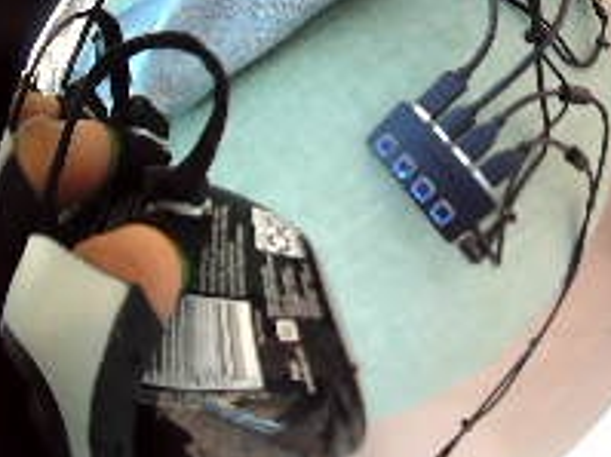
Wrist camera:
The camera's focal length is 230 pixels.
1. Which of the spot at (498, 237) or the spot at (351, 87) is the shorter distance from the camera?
The spot at (498, 237), it seems.
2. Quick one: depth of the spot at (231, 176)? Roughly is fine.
Around 195 mm.
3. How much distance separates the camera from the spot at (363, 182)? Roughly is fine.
162 mm from the camera.
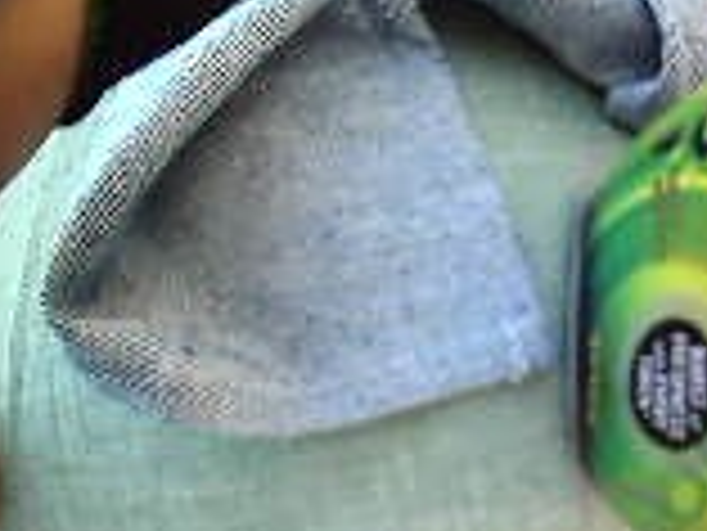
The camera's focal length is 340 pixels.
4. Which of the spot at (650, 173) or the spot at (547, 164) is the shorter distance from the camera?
The spot at (650, 173), it seems.
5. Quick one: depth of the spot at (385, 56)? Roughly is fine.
Around 128 mm.
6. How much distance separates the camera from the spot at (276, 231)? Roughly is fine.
110 mm from the camera.
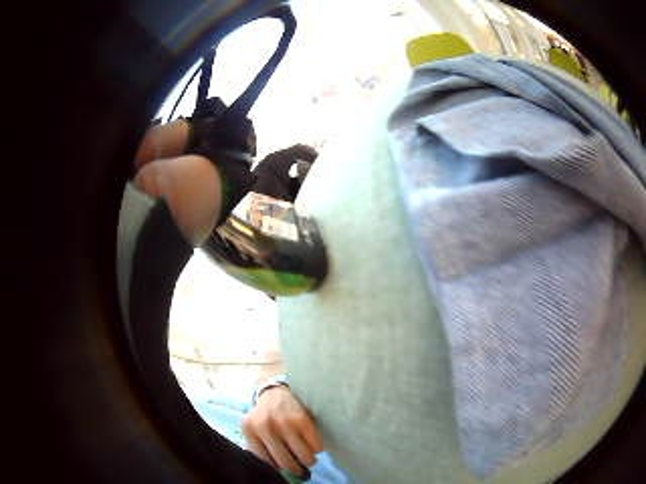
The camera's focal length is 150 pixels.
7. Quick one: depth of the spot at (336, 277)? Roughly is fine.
Around 122 mm.
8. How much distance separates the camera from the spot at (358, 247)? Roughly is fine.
109 mm from the camera.
